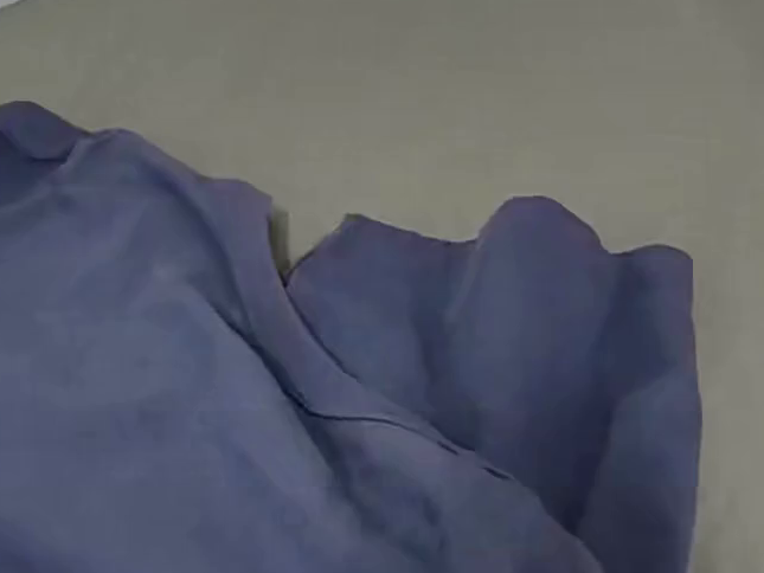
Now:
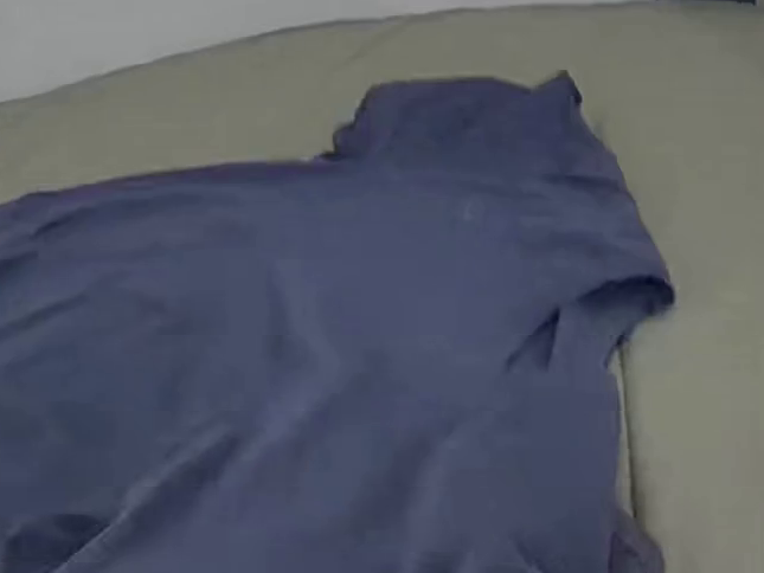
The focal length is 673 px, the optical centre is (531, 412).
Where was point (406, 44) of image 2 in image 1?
out of view
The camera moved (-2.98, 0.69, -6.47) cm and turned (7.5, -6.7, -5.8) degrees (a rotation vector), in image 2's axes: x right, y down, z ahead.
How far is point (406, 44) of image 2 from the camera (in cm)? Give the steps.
Match in image 1: out of view, so can't triangulate
Estimated depth ≈ 77.8 cm
